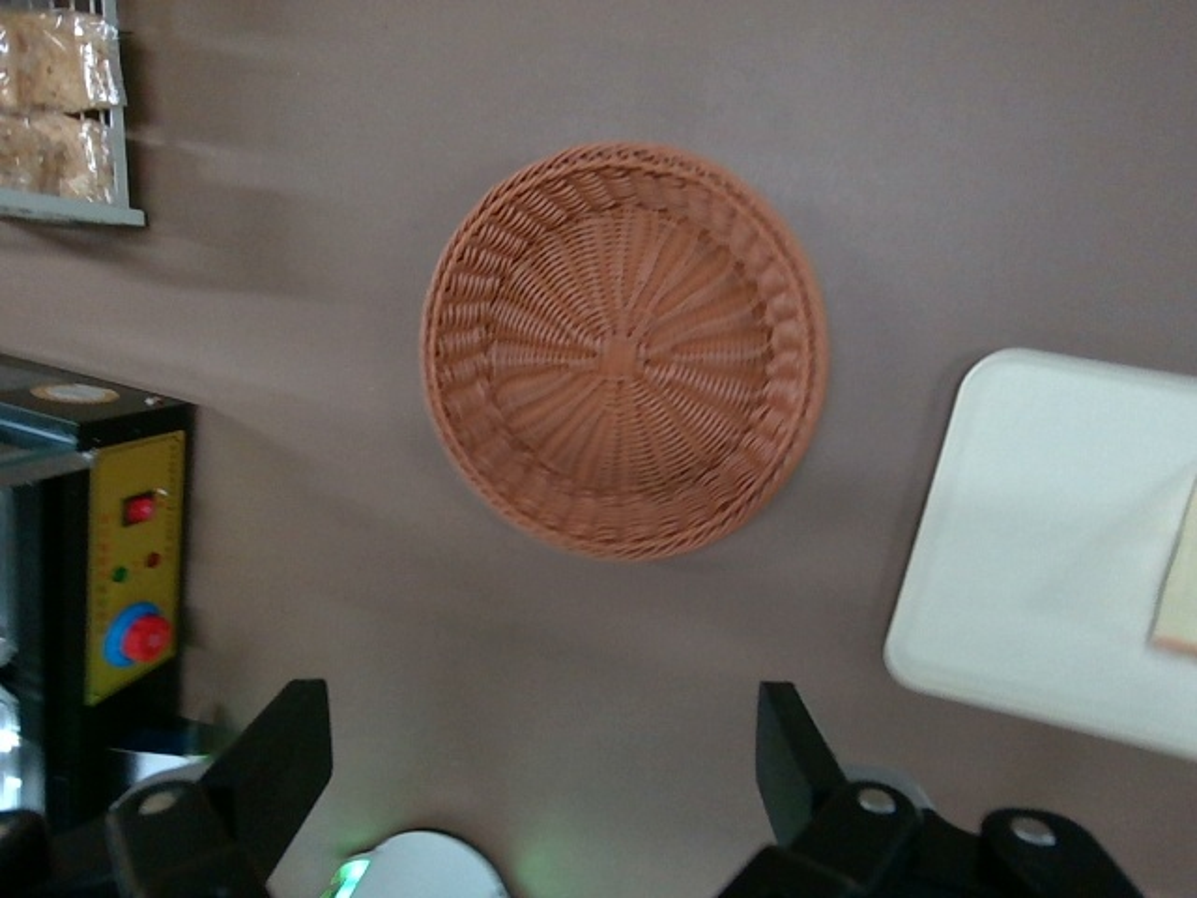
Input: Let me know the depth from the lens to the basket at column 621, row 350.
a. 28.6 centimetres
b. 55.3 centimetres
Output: b
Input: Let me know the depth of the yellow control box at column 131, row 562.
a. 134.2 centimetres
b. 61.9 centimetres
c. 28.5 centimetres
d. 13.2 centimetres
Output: b
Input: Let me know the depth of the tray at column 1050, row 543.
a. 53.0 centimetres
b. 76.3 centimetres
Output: a
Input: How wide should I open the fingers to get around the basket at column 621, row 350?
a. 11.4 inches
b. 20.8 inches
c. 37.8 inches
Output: a
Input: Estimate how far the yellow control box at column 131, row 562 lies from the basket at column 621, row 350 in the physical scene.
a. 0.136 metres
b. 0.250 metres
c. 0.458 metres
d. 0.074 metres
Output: c
